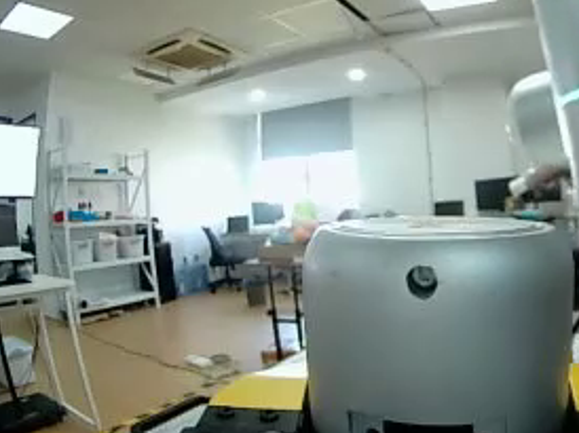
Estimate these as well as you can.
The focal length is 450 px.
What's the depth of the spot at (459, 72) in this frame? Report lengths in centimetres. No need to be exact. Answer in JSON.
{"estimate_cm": 461}
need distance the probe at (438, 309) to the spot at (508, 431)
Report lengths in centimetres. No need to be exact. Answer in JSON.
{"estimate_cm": 3}
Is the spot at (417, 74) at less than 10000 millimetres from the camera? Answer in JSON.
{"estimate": true}
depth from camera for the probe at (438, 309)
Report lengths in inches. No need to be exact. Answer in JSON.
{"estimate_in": 3}
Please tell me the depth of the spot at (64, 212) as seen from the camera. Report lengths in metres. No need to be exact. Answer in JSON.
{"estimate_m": 4.15}
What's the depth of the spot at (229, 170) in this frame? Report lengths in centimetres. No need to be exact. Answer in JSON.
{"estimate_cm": 613}
